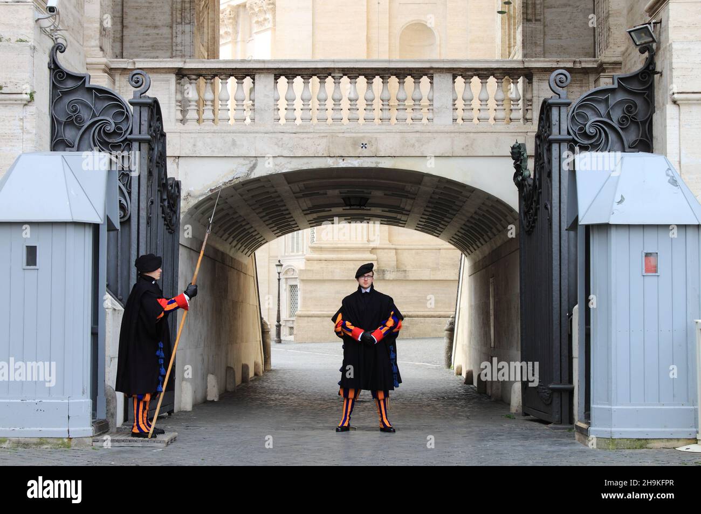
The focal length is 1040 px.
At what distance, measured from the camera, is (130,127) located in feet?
41.1

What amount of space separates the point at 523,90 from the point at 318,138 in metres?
3.04

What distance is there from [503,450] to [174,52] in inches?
408

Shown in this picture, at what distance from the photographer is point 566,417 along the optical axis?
1174 centimetres

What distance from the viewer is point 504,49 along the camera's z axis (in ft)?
81.2

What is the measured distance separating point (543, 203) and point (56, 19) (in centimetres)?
647

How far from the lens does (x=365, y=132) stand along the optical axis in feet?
48.7

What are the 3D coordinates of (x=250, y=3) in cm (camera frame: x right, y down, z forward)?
(-566, -1431, 5881)

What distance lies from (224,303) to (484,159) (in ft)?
23.5

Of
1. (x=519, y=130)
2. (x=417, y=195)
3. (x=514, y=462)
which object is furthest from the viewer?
(x=417, y=195)

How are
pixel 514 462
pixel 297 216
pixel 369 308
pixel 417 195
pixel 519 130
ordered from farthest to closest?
pixel 297 216, pixel 417 195, pixel 519 130, pixel 369 308, pixel 514 462

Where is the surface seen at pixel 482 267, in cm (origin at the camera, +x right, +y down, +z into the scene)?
(266, 21, 2095)

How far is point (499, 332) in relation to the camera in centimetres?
1847

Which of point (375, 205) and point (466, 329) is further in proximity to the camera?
point (466, 329)

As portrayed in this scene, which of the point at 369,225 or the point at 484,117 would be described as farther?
the point at 369,225

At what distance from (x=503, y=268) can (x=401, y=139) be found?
13.4 feet

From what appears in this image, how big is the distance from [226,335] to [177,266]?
20.8ft

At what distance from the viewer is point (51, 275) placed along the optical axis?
9.65 meters

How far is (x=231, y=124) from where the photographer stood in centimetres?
1482

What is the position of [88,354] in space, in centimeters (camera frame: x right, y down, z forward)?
(-245, 91, 972)

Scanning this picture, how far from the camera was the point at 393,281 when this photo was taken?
4491 cm

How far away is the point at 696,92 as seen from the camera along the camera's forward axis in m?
12.0

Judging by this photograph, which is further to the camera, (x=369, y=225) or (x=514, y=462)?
(x=369, y=225)
